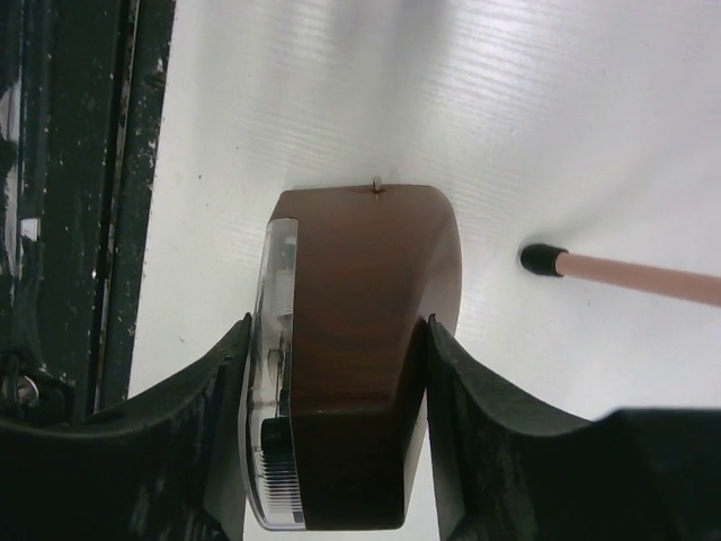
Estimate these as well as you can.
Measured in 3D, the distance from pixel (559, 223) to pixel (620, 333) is 8.5 centimeters.
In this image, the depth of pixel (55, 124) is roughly 29.6 centimeters.
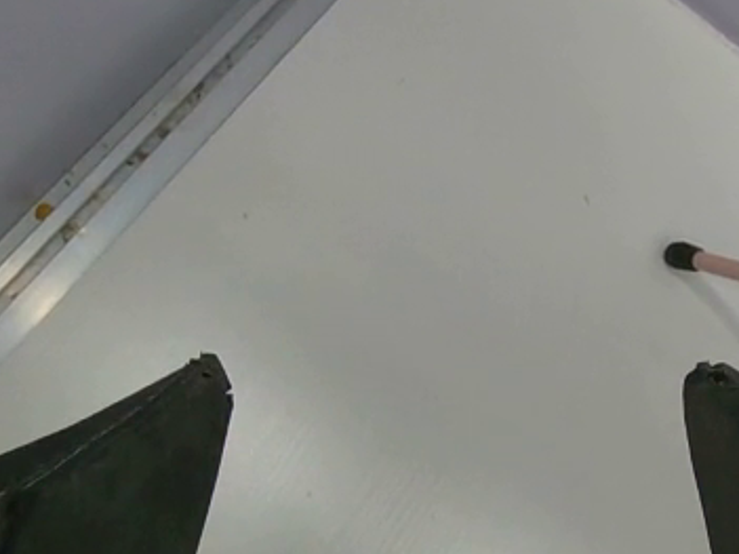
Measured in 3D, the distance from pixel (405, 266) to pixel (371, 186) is 5.9 centimeters.
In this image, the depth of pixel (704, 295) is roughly 57.6 centimeters.
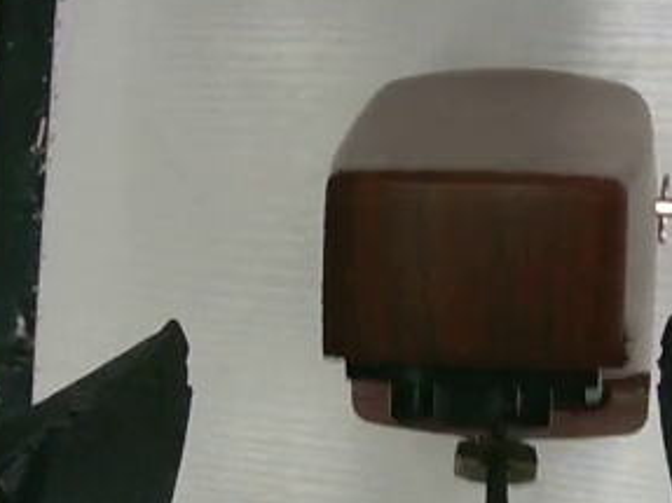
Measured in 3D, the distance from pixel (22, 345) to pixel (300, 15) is 15.6 centimeters.
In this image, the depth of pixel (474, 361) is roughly 11.2 centimeters.
